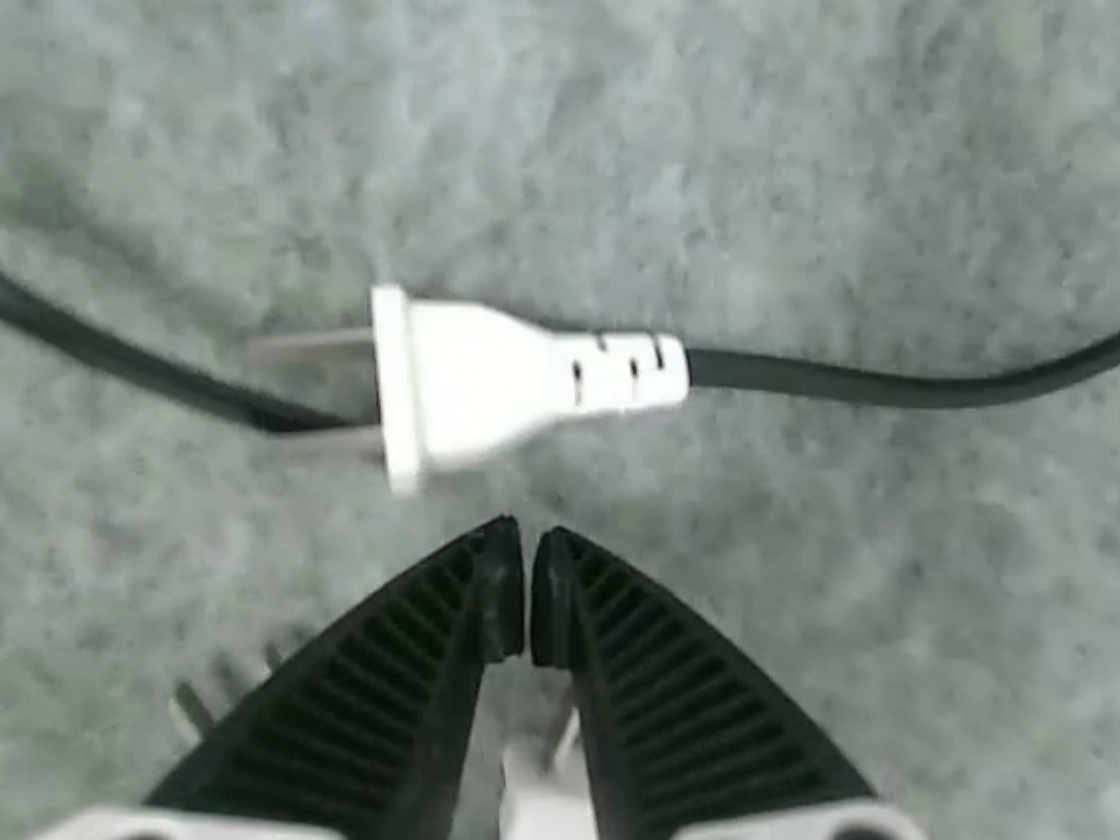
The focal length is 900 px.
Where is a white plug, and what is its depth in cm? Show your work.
Location: (474, 377)
Edges: (380, 390), (686, 363)
Span in the image = sqrt((686 - 380)^2 + (390 - 363)^2) = 307 px
Actual span ≈ 4.8 cm
Depth = focal length * actual span / span in the image = 900 * 4.8 / 307 = 14.1 cm
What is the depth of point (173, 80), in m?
0.122
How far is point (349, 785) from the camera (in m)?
0.085
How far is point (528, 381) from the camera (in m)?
0.135
